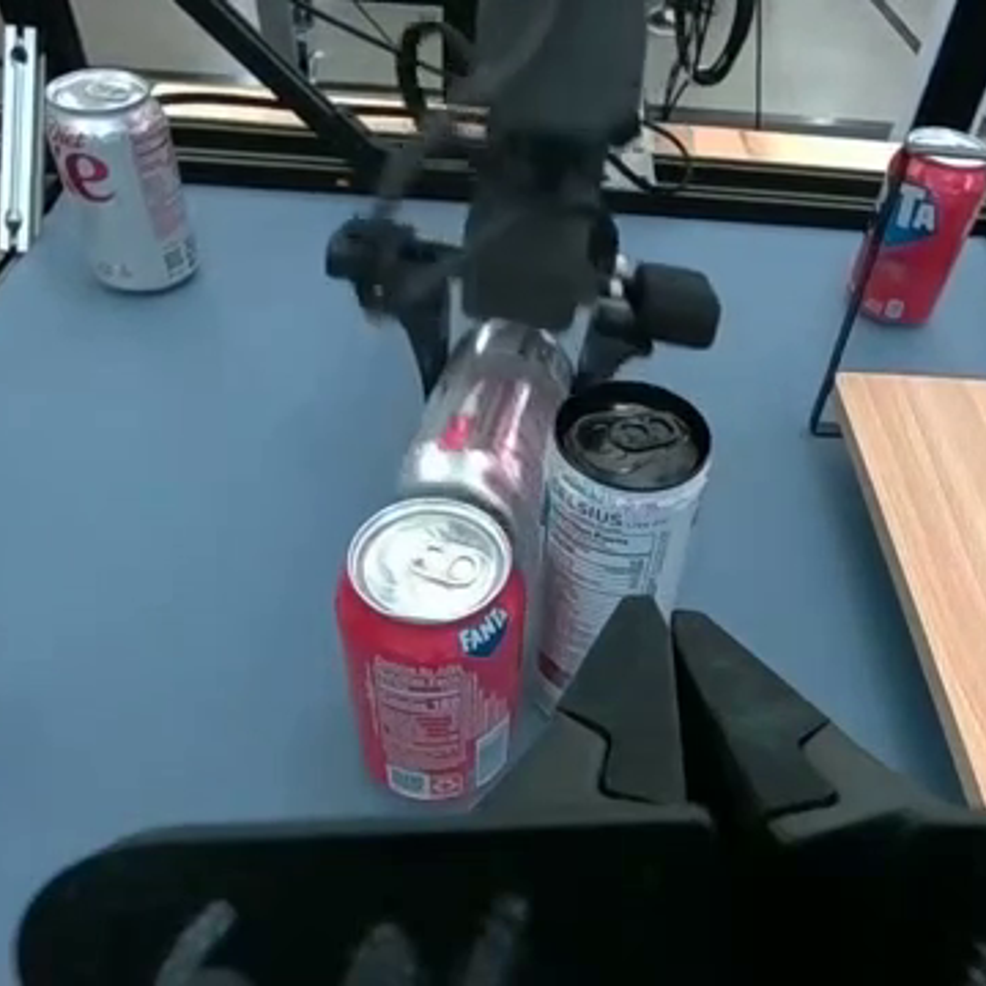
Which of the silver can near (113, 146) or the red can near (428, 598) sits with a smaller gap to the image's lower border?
The red can.
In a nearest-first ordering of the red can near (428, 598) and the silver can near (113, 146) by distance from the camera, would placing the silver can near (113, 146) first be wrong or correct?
Wrong.
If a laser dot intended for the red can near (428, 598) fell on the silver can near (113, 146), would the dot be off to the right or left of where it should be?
Left.
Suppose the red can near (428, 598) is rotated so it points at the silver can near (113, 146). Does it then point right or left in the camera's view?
Left.
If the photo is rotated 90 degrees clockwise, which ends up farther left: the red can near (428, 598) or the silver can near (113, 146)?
The red can.
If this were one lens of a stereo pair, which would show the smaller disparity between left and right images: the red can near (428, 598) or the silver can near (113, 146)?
The silver can.
